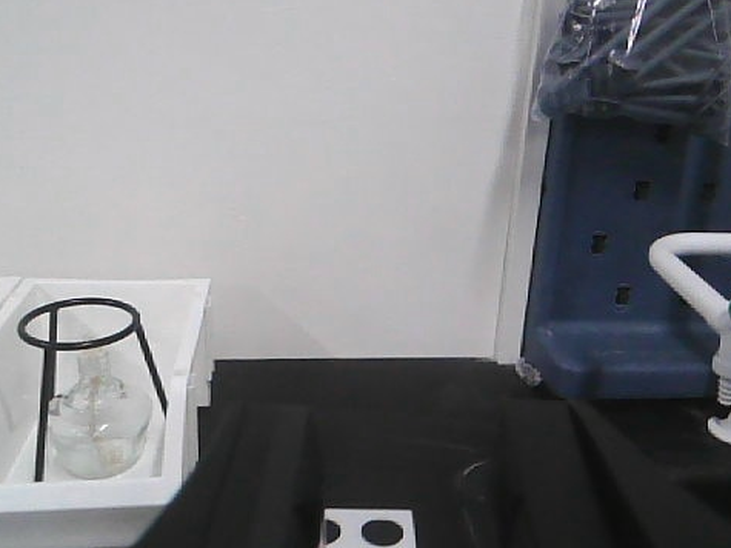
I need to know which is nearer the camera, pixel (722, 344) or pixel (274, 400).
pixel (722, 344)
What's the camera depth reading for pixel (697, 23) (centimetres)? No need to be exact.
62
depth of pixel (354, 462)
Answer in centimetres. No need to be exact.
64
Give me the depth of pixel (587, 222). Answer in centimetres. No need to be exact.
74
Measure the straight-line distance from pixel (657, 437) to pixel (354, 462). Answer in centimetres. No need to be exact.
28
